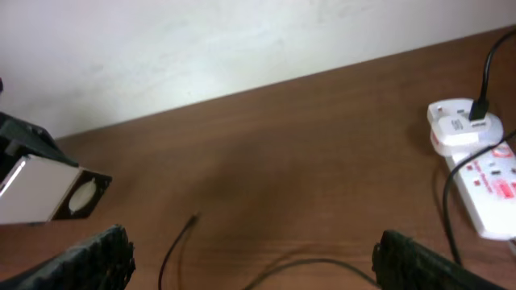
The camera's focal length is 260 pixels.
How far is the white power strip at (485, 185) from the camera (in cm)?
31.8
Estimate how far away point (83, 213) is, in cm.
36.8
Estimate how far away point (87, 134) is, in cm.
82.0
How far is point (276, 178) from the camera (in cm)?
45.1
